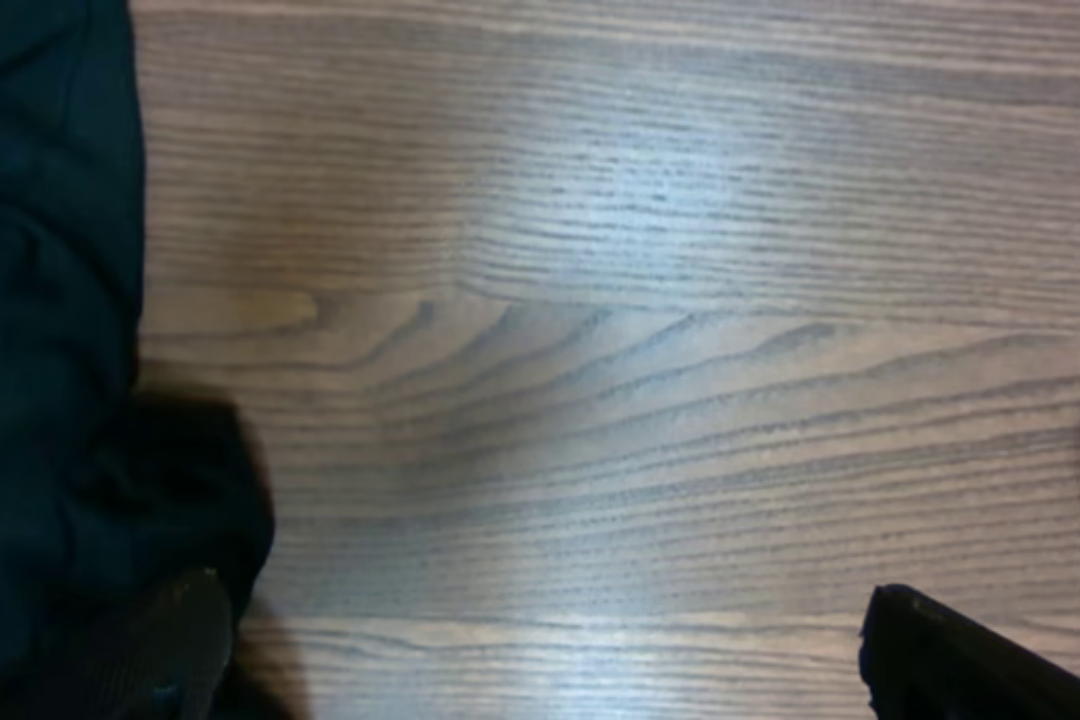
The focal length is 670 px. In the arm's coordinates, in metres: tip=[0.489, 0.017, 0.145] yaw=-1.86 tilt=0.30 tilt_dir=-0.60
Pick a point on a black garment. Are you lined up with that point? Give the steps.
Black garment: at (75, 490)
Going straight down, the gripper lands at: (508, 394)
Error right in the image ~ -0.134 m
Error up in the image ~ -0.021 m
Image right, in the arm's axes = (cos(yaw), sin(yaw)) = (cos(-1.86), sin(-1.86)) = (-0.285, -0.958)
Image up, in the arm's axes = (-sin(yaw), cos(yaw)) = (0.958, -0.285)
Move = error right * image right + error up * image up = -0.134 * (-0.285, -0.958) + (-0.021) * (0.958, -0.285) = (0.018, 0.134) m
Target = tip + move = (0.489, 0.017) + (0.018, 0.134) = (0.507, 0.151) m
Distance to move = sqrt(0.018**2 + 0.134**2) = 0.135 m
Lined up (within 0.02 m)? 0.135 >= 0.02, so no
